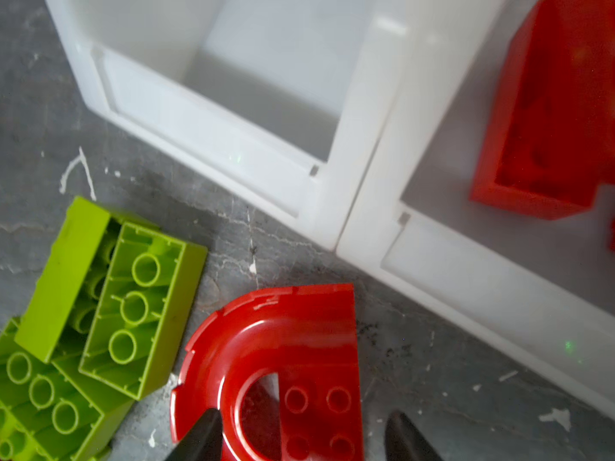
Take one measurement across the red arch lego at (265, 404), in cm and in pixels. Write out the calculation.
Physical size ≈ 7.7 cm
Opposite edges: (170, 411), (360, 398)
Size in pixels = √((360 − 170)² + (411 − 398)²) = 190 px
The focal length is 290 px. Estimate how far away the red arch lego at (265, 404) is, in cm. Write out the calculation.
Depth = focal length × physical size ÷ size in pixels = 290 × 7.7 ÷ 190 = 11.8 cm
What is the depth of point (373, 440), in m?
0.12
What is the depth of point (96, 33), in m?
0.10
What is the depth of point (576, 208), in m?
0.09
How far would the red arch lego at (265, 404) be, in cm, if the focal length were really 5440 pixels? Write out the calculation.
Depth = focal length × physical size ÷ size in pixels = 5440 × 7.7 ÷ 190 = 220.5 cm
